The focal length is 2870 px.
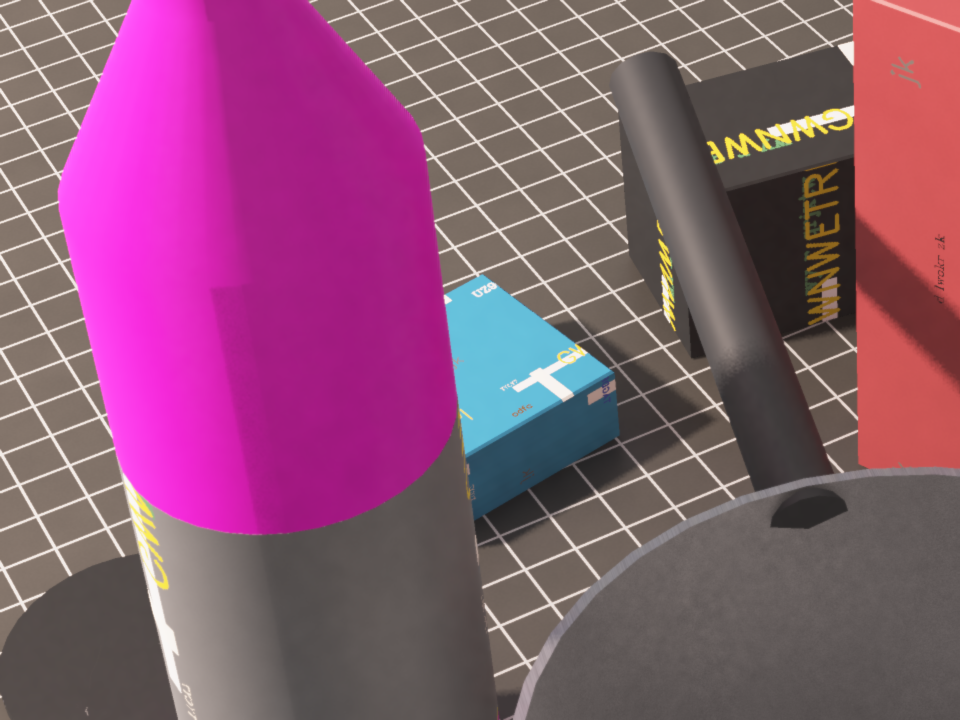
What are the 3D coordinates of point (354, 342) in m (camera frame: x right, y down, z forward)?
(-0.029, -0.004, 0.669)

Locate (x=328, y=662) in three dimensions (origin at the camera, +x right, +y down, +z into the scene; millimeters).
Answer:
(-38, 77, 727)

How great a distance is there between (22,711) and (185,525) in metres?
0.190

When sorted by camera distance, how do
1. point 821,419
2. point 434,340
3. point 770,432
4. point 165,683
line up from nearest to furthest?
point 434,340, point 770,432, point 165,683, point 821,419

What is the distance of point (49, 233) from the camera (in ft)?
3.489

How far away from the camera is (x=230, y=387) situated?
0.668 meters

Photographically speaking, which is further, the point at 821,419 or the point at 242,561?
the point at 821,419

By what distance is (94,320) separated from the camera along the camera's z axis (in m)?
0.682

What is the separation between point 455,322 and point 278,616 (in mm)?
254

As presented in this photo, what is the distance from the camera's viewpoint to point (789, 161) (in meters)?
0.942

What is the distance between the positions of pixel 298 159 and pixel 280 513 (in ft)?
0.312

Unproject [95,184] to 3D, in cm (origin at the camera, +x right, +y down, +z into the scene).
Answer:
(-8.8, -4.0, 65.9)

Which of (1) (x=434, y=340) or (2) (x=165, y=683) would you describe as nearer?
(1) (x=434, y=340)

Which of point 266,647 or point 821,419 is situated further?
point 821,419

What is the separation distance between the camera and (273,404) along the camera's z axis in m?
0.672

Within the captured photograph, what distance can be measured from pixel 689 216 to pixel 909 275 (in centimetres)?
8.2

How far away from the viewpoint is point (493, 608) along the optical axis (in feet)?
2.923

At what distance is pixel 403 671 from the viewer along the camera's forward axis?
0.739 m

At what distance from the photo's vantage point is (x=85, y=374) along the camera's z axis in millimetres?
998

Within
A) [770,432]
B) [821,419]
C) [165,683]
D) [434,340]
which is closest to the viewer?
[434,340]

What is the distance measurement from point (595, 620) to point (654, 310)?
278 millimetres

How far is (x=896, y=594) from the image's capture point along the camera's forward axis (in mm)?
778

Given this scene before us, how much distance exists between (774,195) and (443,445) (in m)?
0.260
